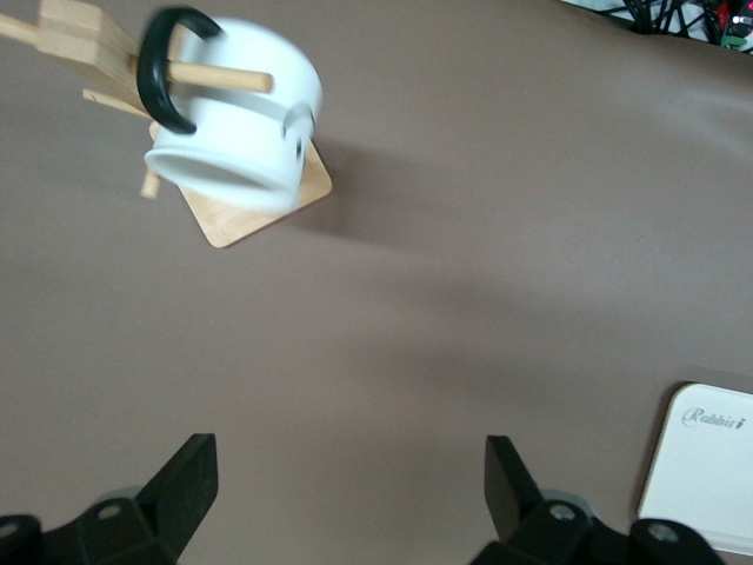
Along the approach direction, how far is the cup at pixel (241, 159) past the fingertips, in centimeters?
9.2 centimeters
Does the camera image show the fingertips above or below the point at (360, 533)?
Above
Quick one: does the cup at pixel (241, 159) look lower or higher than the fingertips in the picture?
Higher
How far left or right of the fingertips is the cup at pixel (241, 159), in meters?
Left by 0.065 meters
